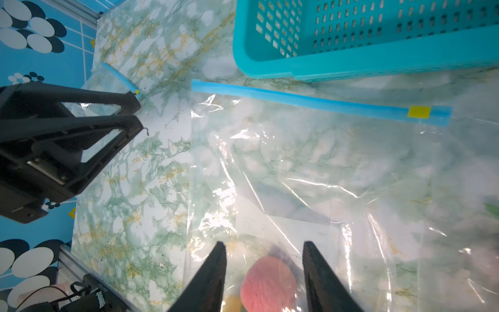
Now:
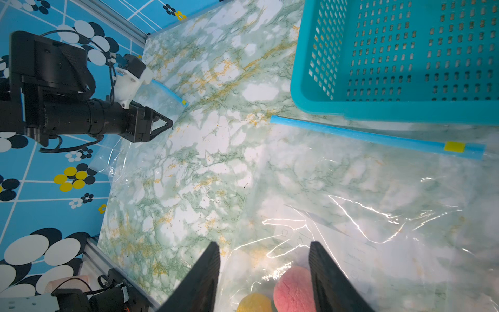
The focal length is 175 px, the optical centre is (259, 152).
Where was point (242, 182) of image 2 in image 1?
[208, 170]
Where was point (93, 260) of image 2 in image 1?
[69, 267]
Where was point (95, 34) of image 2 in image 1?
[33, 16]
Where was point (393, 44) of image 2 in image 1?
out of view
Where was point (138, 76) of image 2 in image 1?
moved
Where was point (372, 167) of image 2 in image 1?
[342, 140]
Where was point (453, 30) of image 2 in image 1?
out of view
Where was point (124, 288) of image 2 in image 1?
[99, 293]
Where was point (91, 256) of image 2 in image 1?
[66, 263]
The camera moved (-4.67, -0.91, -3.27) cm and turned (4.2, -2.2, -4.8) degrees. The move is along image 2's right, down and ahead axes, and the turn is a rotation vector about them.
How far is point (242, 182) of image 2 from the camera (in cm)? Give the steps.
In image 1: (208, 170)
Lens distortion: small
With the camera's turn undone = (208, 170) rotated by (-4.2, 2.2, 4.8) degrees = (213, 179)
Shift in x = 213 - 242 = -29 px
Pixels from centre = 213 - 259 = -46 px
Depth = (focal length · move right - pixels from centre · move ahead) / shift = (175 · (-4.67) - (-46) · (-3.27)) / (-29) = (-817.25 - 150.42) / (-29) = -967.67 / (-29) = 33.4 cm
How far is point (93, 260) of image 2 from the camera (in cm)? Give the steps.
In image 1: (69, 267)
Lens distortion: small, but non-square pixels can throw off triangulation
Depth ≈ 54.9 cm
